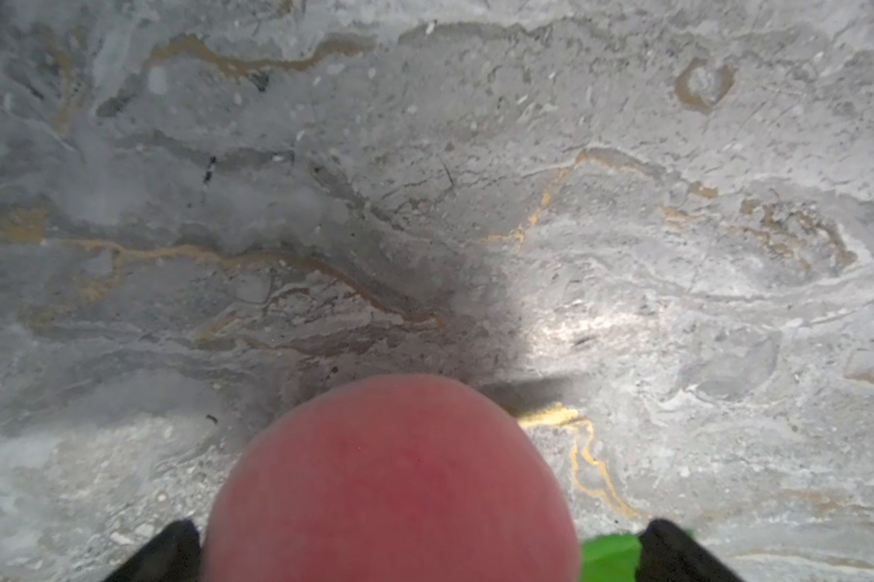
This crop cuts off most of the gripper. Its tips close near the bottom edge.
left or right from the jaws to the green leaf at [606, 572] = right
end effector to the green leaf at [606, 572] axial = 0.034 metres
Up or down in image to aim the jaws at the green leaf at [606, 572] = down
